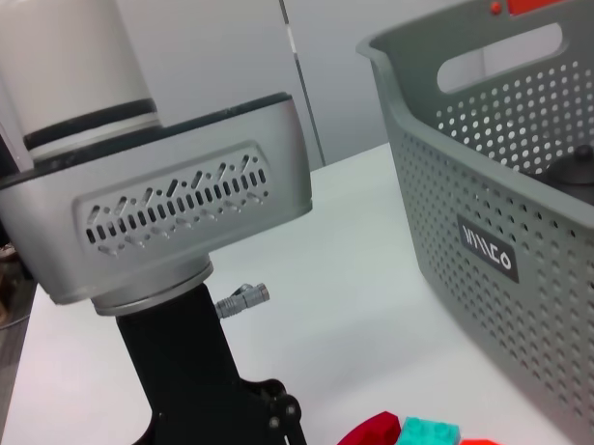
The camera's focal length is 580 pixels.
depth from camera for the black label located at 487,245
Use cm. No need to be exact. 31 cm
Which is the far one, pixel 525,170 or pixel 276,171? pixel 525,170
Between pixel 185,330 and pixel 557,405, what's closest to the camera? pixel 185,330
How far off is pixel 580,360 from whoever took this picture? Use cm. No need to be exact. 27 cm
